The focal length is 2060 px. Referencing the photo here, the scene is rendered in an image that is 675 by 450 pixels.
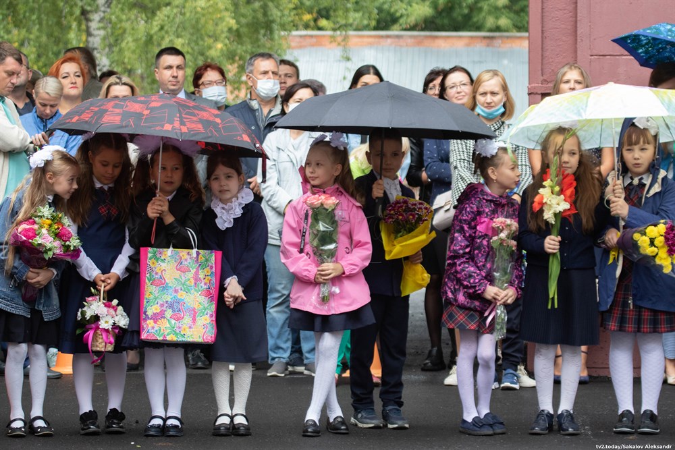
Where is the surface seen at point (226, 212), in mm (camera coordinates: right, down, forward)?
(-704, -77, 13086)

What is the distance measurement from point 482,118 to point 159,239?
4405 mm

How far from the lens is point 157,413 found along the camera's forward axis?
42.6 feet

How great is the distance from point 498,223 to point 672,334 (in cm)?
416

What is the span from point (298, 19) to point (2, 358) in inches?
909

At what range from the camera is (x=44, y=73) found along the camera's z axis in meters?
34.3

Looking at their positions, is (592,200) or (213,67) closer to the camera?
(592,200)

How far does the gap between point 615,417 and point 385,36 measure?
39174 mm

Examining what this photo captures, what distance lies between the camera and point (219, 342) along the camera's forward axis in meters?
12.9

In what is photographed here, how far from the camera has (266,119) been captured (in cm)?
1873

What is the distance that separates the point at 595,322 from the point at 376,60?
3913 cm

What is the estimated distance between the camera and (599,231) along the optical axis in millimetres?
13406

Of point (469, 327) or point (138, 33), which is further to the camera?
point (138, 33)

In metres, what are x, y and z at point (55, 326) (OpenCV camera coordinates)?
(-1.76, 0.64, 12.89)

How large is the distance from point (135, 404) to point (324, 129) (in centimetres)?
286

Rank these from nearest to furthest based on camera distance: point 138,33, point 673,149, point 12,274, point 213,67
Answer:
1. point 12,274
2. point 673,149
3. point 213,67
4. point 138,33

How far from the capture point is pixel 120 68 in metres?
31.3

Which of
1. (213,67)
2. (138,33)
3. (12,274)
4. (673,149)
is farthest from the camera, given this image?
(138,33)

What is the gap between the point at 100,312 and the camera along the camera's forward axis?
41.0 ft

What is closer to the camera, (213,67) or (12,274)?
(12,274)

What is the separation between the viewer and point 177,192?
13.1 metres

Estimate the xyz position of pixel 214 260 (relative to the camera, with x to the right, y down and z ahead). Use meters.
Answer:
(-0.77, 0.22, 12.83)

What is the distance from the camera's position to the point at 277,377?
55.9 ft
